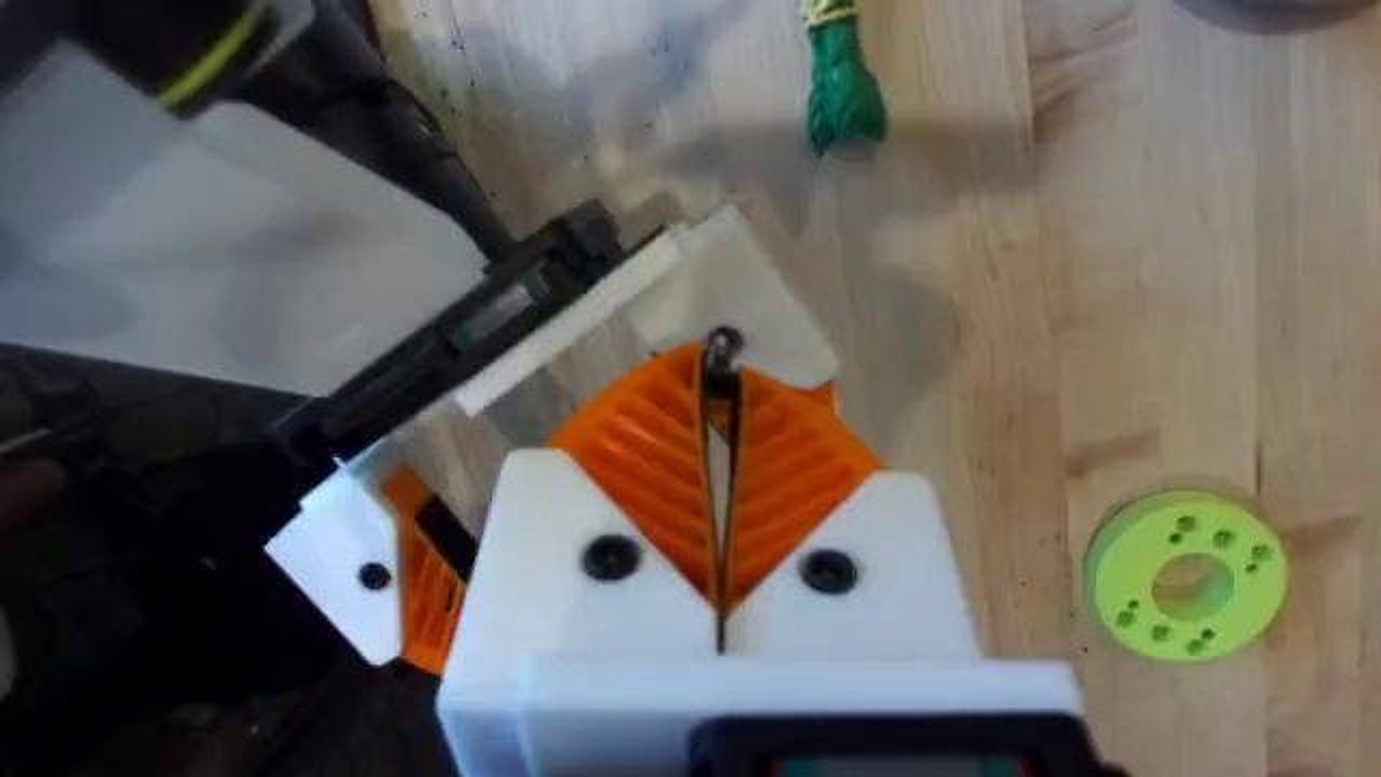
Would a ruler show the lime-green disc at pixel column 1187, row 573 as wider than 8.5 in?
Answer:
no
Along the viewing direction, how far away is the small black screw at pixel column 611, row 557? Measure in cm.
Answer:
13.8 cm
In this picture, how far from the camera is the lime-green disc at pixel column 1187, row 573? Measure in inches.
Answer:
15.8 in
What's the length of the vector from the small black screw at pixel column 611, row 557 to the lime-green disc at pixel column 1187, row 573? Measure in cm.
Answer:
38.0 cm
